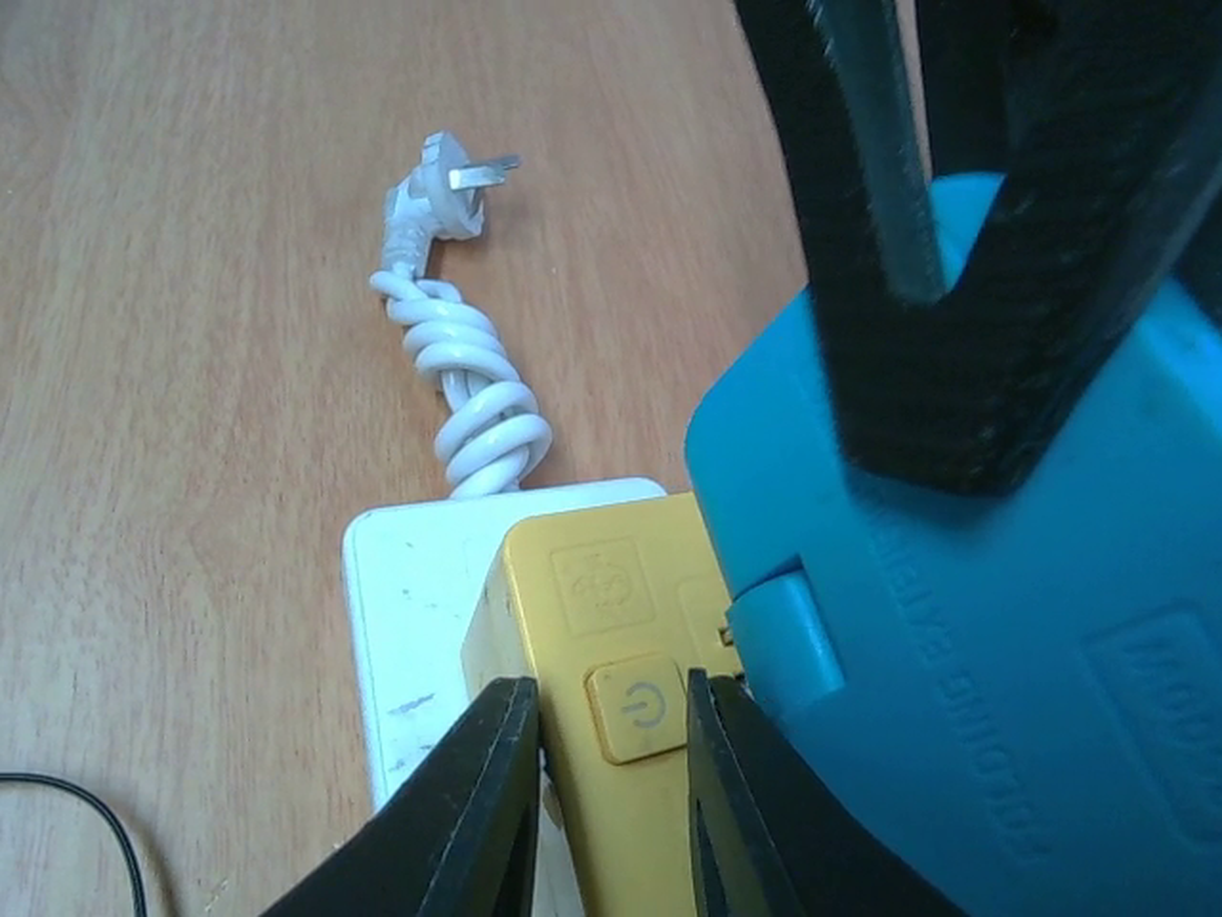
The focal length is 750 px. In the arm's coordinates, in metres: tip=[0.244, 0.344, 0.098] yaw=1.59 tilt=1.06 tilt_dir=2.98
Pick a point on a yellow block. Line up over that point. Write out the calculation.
Yellow block: at (611, 612)
Going straight down, the gripper lands at: (610, 719)
Offset right in the picture ≈ 0.000 m
Offset up in the picture ≈ 0.014 m
Picture right, in the arm's axes = (cos(yaw), sin(yaw)) = (cos(1.59), sin(1.59)) = (-0.019, 1.000)
Picture up, in the arm's axes = (-sin(yaw), cos(yaw)) = (-1.000, -0.019)
Move = offset right × picture right + offset up × picture up = 0.000 × (-0.019, 1.000) + 0.014 × (-1.000, -0.019) = (-0.014, 0.000) m
Goal = tip + move = (0.244, 0.344) + (-0.014, 0.000) = (0.230, 0.344) m
Length of the move = √((-0.014)² + 0.000²) = 0.014 m
Lined up already (within 0.02 m)? 0.014 < 0.02, so yes
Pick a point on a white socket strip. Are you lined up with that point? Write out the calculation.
White socket strip: at (411, 633)
Going straight down, the gripper lands at: (610, 719)
Offset right in the picture ≈ -0.024 m
Offset up in the picture ≈ 0.030 m
Picture right, in the arm's axes = (cos(yaw), sin(yaw)) = (cos(1.59), sin(1.59)) = (-0.019, 1.000)
Picture up, in the arm's axes = (-sin(yaw), cos(yaw)) = (-1.000, -0.019)
Move = offset right × picture right + offset up × picture up = -0.024 × (-0.019, 1.000) + 0.030 × (-1.000, -0.019) = (-0.030, -0.025) m
Goal = tip + move = (0.244, 0.344) + (-0.030, -0.025) = (0.214, 0.319) m
Length of the move = √((-0.030)² + (-0.025)²) = 0.039 m
Lined up (within 0.02 m)? 0.039 ≥ 0.02, so no
